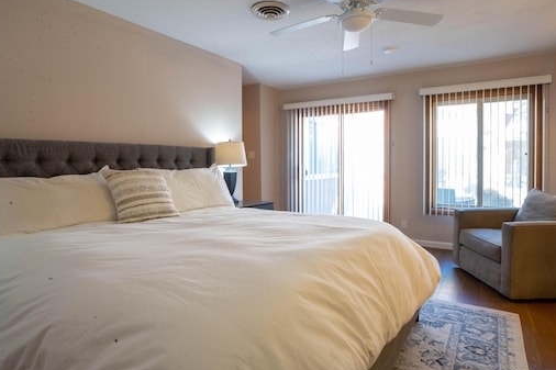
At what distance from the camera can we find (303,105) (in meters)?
4.79

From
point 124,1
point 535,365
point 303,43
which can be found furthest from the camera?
point 303,43

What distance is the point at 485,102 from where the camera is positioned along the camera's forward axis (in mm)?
3682

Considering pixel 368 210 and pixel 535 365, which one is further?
pixel 368 210

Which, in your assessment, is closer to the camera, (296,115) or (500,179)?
(500,179)

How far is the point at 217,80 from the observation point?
3.56 metres

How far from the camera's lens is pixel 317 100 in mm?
4732

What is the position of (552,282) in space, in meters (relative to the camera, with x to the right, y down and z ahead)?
(2.09, 0.74, 2.47)

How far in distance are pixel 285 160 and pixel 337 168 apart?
868mm

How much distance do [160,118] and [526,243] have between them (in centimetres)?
319

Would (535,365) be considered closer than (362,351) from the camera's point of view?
No

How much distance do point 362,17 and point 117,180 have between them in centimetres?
186

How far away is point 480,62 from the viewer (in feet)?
12.1

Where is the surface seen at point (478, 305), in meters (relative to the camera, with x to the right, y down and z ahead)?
(1.51, 0.90, 2.47)

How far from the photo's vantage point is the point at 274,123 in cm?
504

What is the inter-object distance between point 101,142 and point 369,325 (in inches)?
91.9

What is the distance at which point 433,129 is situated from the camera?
3994mm

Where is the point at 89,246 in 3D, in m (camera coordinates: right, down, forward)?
(-0.76, 0.25, 1.38)

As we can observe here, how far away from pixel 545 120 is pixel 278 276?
3.86 meters

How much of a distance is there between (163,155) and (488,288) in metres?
3.04

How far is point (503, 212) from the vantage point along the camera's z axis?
126 inches

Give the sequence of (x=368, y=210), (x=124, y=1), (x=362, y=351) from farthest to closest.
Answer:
(x=368, y=210)
(x=124, y=1)
(x=362, y=351)

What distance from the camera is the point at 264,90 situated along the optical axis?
4.83m
